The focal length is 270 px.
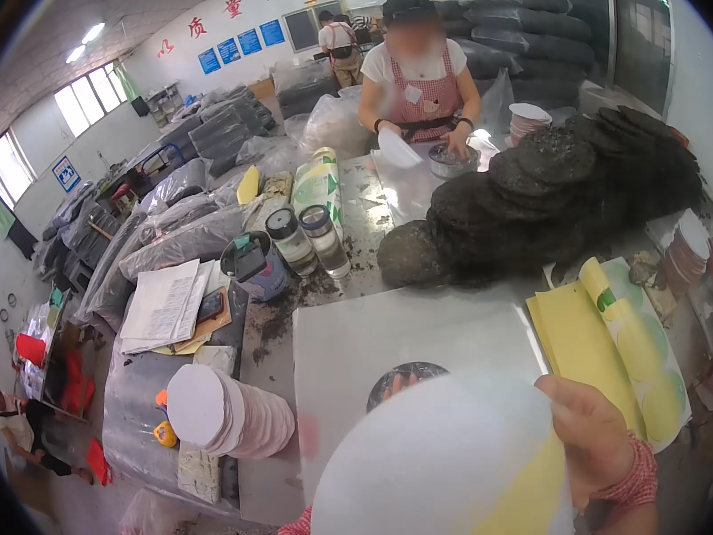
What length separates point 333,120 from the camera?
5.467 feet

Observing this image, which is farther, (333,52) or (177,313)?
(333,52)

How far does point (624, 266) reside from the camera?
440 millimetres

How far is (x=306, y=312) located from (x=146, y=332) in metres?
0.604

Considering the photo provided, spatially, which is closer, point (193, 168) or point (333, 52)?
point (193, 168)

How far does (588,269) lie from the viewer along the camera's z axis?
43.5 cm

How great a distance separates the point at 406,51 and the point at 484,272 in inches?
32.26

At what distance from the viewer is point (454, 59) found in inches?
29.91

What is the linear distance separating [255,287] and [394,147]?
0.525m

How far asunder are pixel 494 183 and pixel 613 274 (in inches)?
15.42

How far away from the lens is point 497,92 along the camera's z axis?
4.502 feet

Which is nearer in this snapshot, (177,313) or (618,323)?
(618,323)

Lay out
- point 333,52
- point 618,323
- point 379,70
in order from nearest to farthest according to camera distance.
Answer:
point 618,323 → point 379,70 → point 333,52

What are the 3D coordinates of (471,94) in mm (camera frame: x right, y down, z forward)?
(459, -704, 872)

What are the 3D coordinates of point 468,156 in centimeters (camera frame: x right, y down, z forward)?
(36.6, -36.6, 79.2)

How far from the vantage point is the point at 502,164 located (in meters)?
0.543

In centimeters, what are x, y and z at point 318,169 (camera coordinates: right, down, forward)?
(-14.6, -36.8, 97.9)

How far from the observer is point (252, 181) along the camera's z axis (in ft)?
2.908

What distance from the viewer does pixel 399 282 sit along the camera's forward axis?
1.986 ft

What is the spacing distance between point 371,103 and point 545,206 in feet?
2.507

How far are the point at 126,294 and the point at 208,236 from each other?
56.3cm

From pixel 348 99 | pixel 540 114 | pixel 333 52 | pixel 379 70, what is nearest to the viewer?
pixel 540 114

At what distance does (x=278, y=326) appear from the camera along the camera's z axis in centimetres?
64.6
